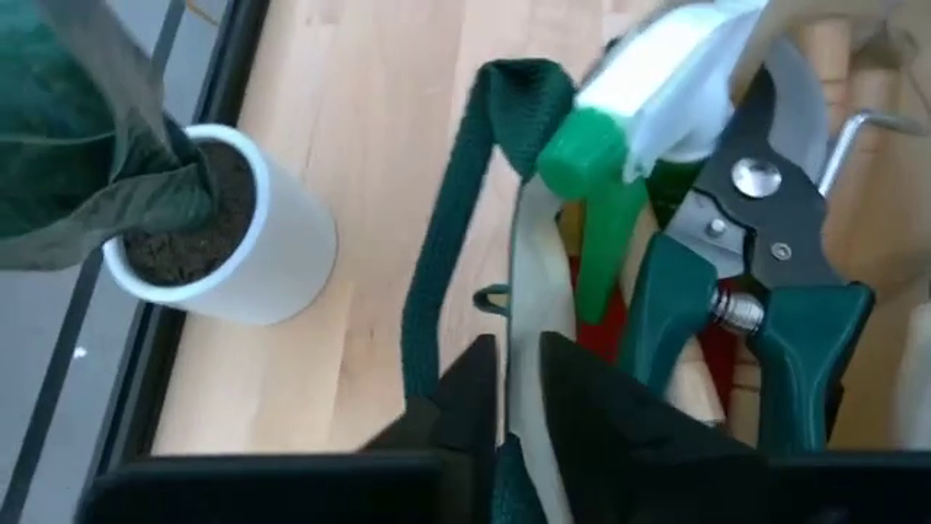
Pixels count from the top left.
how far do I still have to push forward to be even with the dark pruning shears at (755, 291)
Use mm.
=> 13
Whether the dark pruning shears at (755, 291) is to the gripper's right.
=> Yes
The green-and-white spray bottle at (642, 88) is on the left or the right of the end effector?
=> right
